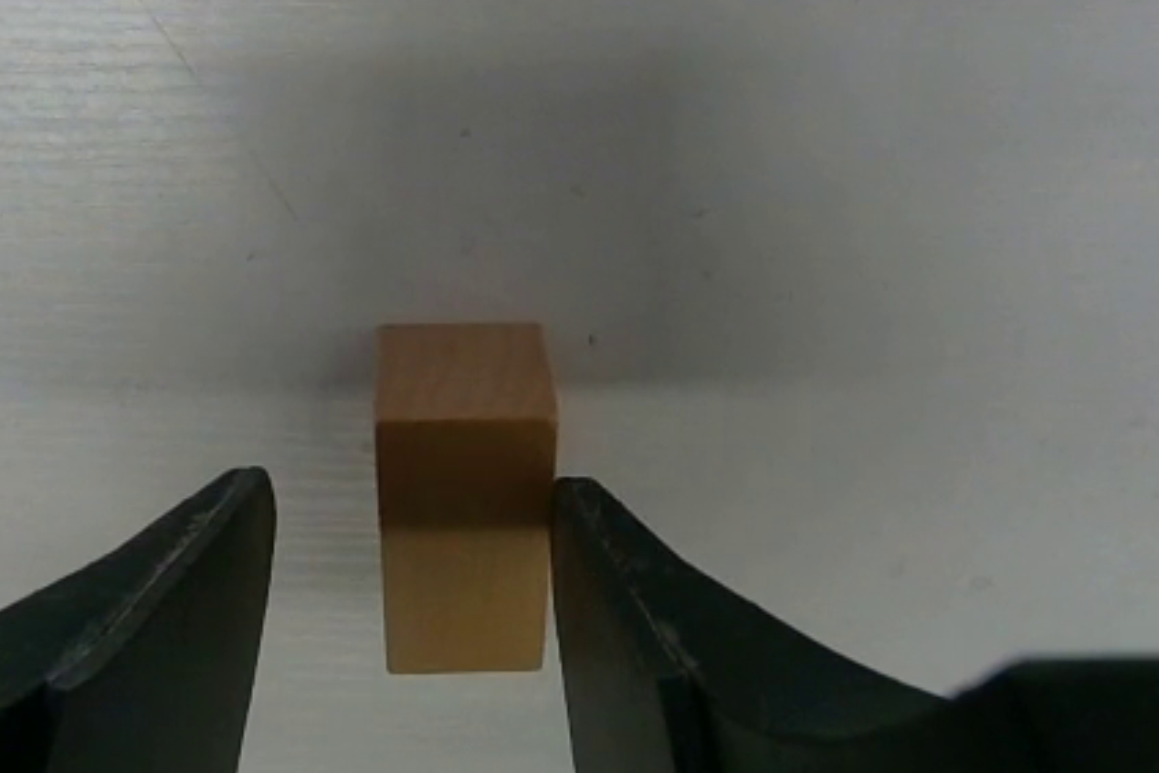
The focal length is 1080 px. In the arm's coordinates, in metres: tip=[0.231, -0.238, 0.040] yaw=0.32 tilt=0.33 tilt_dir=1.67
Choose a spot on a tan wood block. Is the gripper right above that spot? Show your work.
Tan wood block: at (464, 494)
Where the gripper would land: (409, 496)
Error right in the image ≈ 0.008 m
Error up in the image ≈ 0.004 m
Image right, in the arm's axes = (cos(yaw), sin(yaw)) = (cos(0.32), sin(0.32)) = (0.949, 0.315)
Image up, in the arm's axes = (-sin(yaw), cos(yaw)) = (-0.315, 0.949)
Move = error right × image right + error up × image up = 0.008 × (0.949, 0.315) + 0.004 × (-0.315, 0.949) = (0.006, 0.006) m
Goal = tip + move = (0.231, -0.238) + (0.006, 0.006) = (0.237, -0.232) m
Length of the move = √(0.006² + 0.006²) = 0.008 m
Lined up (within 0.02 m)? 0.008 < 0.02, so yes
